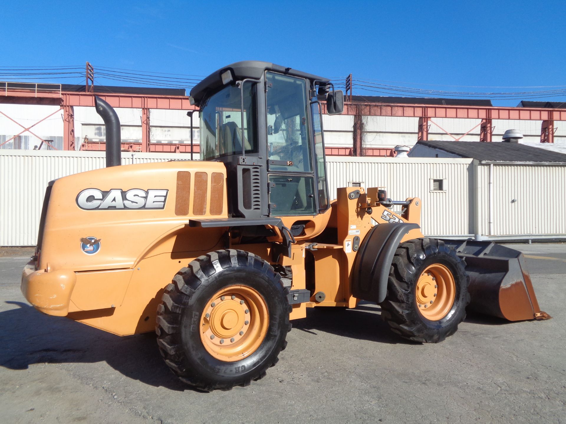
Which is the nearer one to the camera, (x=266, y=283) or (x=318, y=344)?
(x=266, y=283)

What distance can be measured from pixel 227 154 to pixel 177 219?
0.94 meters

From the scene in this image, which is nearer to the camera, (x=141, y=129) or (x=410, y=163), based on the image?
(x=410, y=163)

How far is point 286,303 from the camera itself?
12.7ft

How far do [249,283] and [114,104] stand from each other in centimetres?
2464

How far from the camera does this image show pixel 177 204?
12.5 ft

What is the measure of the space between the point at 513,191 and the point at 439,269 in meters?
13.7

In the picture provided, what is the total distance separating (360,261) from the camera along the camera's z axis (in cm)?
482

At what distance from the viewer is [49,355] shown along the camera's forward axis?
4.49 meters

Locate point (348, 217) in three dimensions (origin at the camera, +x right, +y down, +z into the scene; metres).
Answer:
(0.72, 0.06, 4.87)

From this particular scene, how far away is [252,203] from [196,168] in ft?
1.94

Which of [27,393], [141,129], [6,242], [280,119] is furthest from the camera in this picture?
[141,129]

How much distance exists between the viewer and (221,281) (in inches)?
140

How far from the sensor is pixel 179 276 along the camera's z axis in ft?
11.6

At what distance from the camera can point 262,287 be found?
374 cm

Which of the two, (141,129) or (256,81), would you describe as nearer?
(256,81)

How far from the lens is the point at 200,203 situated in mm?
3898

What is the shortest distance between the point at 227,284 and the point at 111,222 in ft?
3.46

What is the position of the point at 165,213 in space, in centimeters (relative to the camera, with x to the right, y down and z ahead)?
(-100, 2, 374)

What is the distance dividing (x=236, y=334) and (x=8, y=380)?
6.67ft

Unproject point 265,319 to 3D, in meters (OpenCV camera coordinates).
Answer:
(-0.15, 0.94, 3.82)

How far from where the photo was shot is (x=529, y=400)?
135 inches

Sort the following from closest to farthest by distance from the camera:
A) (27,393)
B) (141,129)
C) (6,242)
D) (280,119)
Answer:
(27,393) < (280,119) < (6,242) < (141,129)
